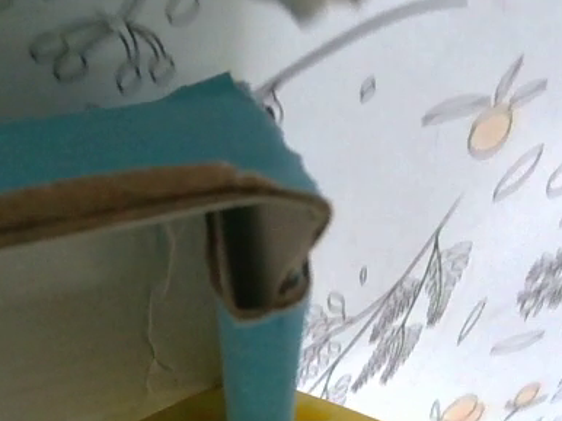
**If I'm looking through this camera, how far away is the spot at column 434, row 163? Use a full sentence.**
The distance between the lens and the spot at column 434, row 163 is 3.7 inches.

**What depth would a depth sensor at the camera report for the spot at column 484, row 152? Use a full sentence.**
The scene depth at the spot at column 484, row 152 is 3.8 inches.

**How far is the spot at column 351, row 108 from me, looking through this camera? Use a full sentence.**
In this image, the depth of the spot at column 351, row 108 is roughly 3.2 inches.

